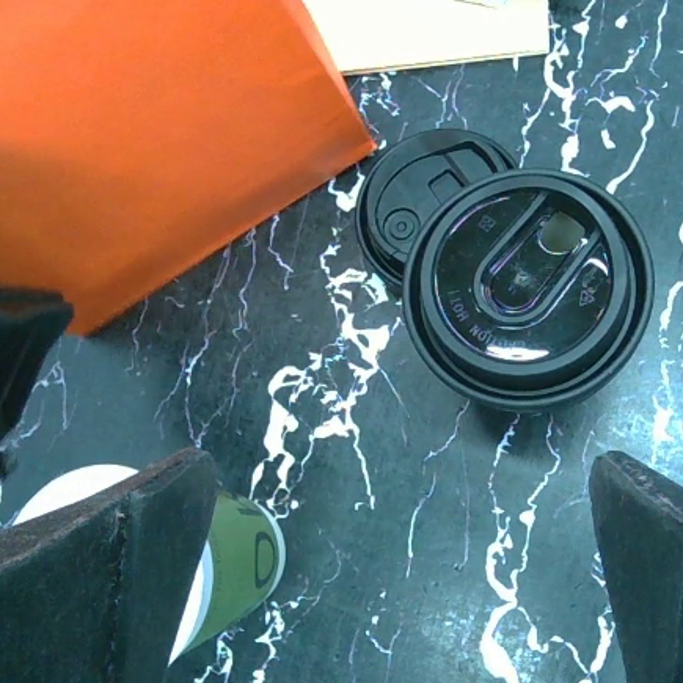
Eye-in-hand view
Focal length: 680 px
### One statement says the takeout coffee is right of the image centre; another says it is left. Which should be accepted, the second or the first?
the first

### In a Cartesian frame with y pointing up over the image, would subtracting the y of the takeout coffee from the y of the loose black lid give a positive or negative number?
positive

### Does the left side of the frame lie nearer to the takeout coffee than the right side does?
no

